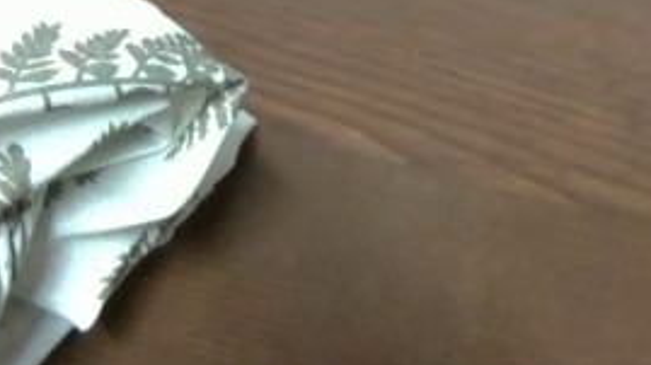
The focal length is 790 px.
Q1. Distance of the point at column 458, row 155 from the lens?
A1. 327 mm.

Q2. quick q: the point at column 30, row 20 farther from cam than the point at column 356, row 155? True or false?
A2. False.

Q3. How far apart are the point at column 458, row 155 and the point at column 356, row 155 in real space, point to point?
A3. 42 mm.

